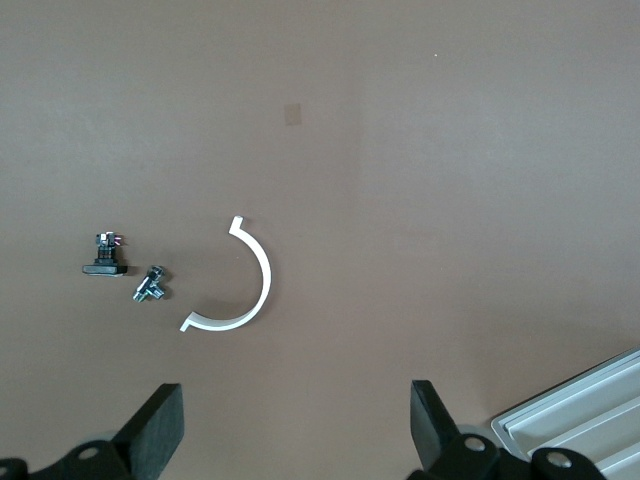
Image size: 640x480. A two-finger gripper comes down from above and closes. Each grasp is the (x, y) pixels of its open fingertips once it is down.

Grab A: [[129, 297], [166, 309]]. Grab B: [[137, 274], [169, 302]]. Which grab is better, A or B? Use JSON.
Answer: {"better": "B", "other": "slips"}

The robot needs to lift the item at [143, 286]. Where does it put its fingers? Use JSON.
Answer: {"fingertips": [[139, 276], [171, 295]]}

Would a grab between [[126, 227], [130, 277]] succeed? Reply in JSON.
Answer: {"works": false, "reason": "slips"}

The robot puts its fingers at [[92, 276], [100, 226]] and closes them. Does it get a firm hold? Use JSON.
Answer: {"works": true}

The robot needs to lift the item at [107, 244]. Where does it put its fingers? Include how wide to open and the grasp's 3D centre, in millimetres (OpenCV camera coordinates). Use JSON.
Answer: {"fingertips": [[101, 228], [107, 278]], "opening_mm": 77, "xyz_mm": [-332, 14, 586]}

